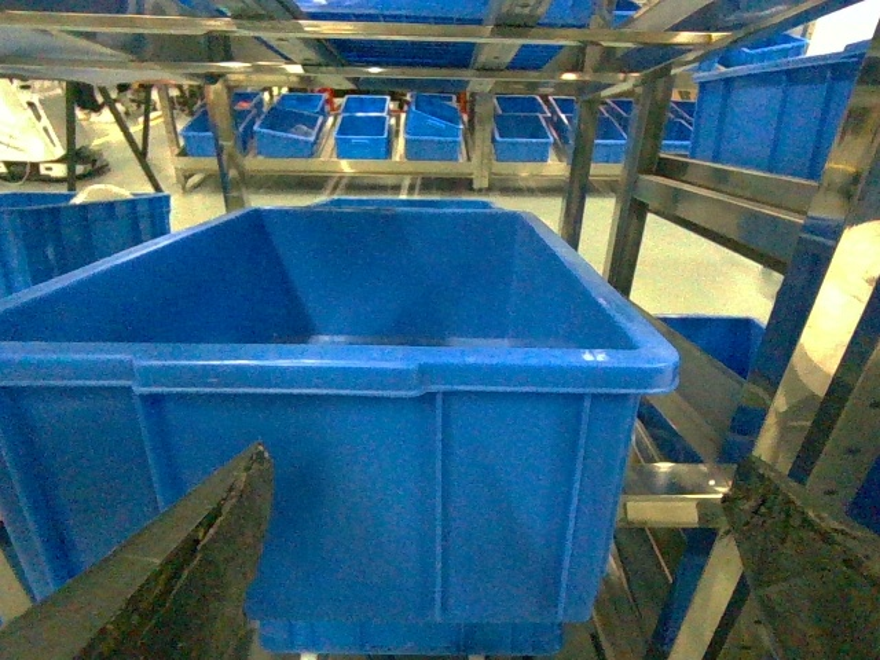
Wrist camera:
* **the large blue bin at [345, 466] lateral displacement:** 6.1 centimetres left
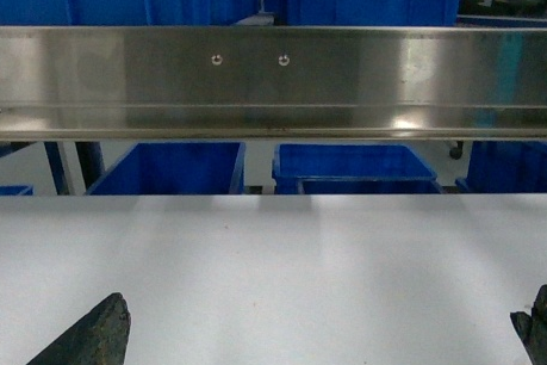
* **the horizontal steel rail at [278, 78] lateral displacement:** 1.7 centimetres left
